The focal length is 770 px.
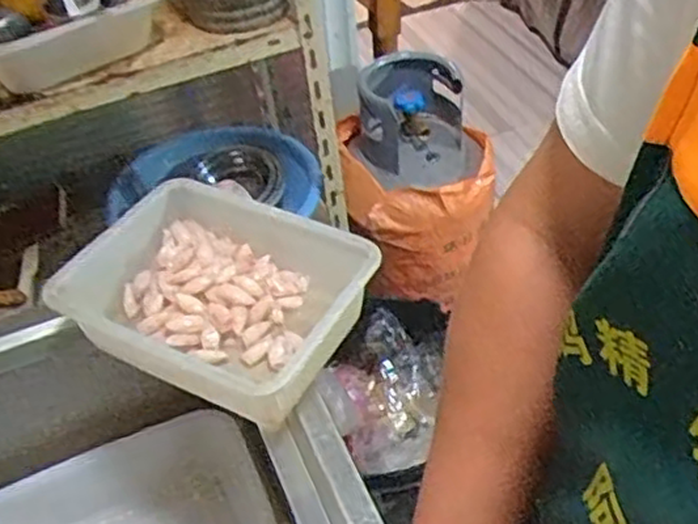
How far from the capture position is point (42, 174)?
119.1 cm

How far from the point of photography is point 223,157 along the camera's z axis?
1.267 meters

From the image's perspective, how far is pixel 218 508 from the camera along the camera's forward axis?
935 millimetres

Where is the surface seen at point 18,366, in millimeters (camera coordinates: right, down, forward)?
(-341, 108, 819)

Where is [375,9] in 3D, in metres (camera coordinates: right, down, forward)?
(0.053, -0.511, 1.560)

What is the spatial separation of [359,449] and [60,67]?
0.708m

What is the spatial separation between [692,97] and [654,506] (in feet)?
0.516

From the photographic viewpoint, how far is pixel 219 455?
3.138ft

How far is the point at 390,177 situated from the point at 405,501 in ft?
1.775

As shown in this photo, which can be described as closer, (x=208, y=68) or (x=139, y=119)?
(x=208, y=68)

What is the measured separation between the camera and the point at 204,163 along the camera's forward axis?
126.4 cm

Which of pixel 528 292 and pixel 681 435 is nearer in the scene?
pixel 681 435

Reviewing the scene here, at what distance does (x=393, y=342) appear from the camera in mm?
1289

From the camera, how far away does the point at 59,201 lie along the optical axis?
3.958 ft

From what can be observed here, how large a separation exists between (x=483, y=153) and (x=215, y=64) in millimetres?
592

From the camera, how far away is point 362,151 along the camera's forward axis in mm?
1324

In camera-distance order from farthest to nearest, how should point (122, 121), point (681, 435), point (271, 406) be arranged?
point (122, 121), point (271, 406), point (681, 435)

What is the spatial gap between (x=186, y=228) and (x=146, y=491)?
337 mm

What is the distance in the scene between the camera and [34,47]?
849 millimetres

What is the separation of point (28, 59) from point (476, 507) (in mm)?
692

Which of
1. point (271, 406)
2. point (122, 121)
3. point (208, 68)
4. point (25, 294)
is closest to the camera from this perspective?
point (271, 406)

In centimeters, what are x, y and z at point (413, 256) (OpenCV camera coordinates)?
(11.7, -1.1, 139.2)

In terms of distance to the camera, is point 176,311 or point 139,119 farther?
point 139,119
